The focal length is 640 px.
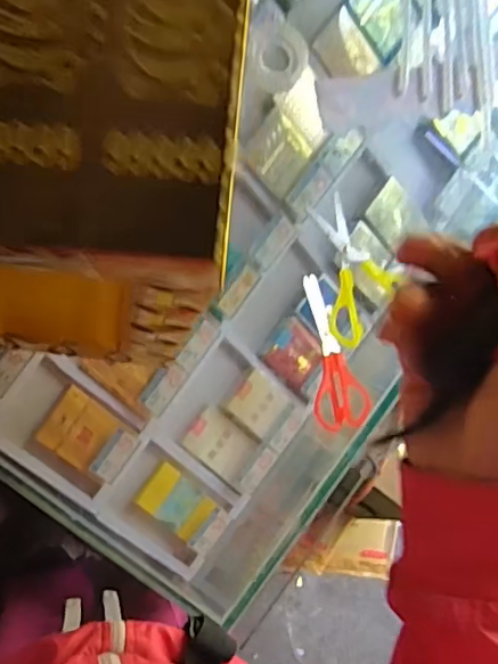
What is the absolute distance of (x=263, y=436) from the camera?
0.713 metres

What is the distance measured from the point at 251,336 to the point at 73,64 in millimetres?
515

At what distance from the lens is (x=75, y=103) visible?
21.2 cm

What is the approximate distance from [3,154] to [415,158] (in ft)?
2.218

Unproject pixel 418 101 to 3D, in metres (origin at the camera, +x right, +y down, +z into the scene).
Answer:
(0.135, -0.176, 0.628)

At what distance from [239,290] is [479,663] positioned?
46.9cm

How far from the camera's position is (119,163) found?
21.0cm

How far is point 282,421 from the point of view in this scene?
28.38 inches

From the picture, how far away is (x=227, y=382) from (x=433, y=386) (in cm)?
42.3

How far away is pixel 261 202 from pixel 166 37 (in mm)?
502

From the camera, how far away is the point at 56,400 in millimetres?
622

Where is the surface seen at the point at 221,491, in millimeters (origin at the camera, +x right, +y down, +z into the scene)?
(-32, 181, 696)

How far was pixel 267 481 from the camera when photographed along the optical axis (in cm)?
71.0

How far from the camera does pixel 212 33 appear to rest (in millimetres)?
217

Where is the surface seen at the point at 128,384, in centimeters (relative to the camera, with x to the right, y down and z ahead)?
(-12.5, 5.8, 65.0)

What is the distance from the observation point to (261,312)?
28.43 inches

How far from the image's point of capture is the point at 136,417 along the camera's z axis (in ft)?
2.142
